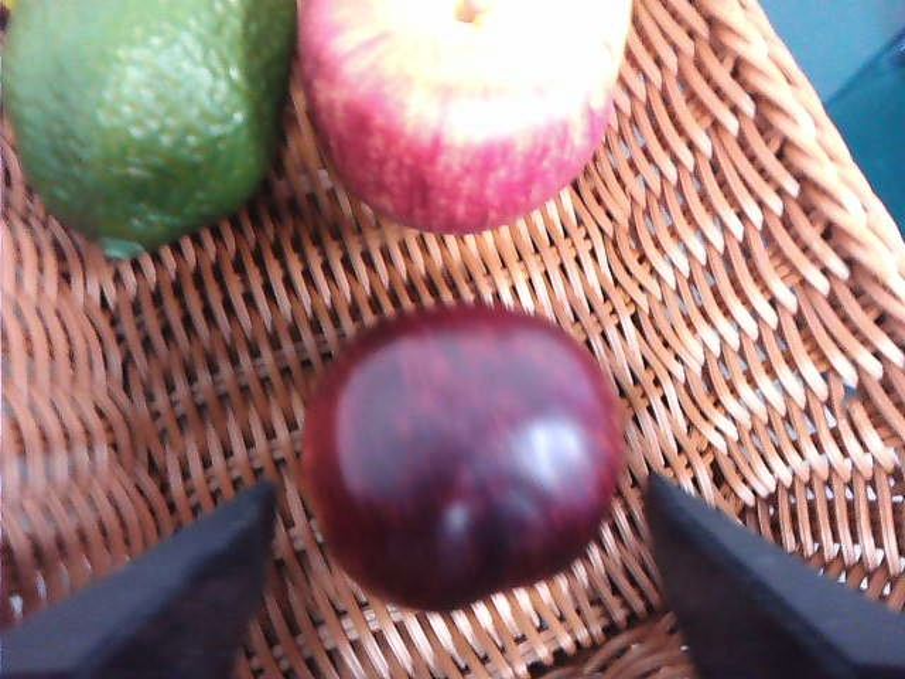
**Question:** Which direction and how far sideways to align the fingertips with the wicker basket at (736, 283)? Roughly is fine. Answer in a sentence.
**Answer:** My estimate is 0.06 meters right.

**Question:** What's the left-right and up-down distance between where the gripper is pointing and the red-and-yellow apple at (453, 115)? Roughly is fine. Tell me briefly.
**Answer:** Roughly 0.00 meters left and 0.07 meters up.

**Question:** In the tool frame, what's the up-or-down component of the offset to the plum at (460, 453) from the tool axis? Roughly is fine. Answer in a sentence.
**Answer:** Offset is 0.02 meters up.

**Question:** am i left of the green fruit at (143, 115)
Answer yes or no.
**Answer:** No

**Question:** up or down in the cam view to aim at the wicker basket at (736, 283)
Tell me briefly.
**Answer:** Up, as the camera sees it.

**Question:** How far in front of the end effector tip, along its axis, is the red-and-yellow apple at (453, 115)? Roughly is fine. Tell me briefly.
**Answer:** About 0.02 meters along the axis.

**Question:** For alignment with the green fruit at (143, 115), how much vertical motion in the tool frame does the gripper need? Roughly is fine. Tell me briefly.
**Answer:** A correction of 0.07 meters up.

